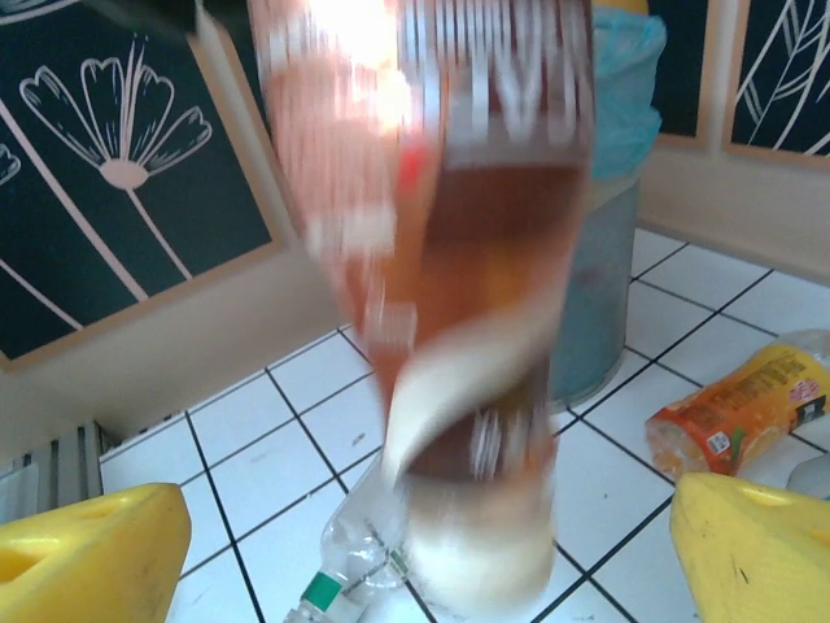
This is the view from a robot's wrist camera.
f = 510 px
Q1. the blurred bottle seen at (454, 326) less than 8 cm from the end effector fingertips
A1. yes

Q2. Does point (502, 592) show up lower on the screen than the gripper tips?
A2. yes

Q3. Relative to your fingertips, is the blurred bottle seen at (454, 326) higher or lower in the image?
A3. higher

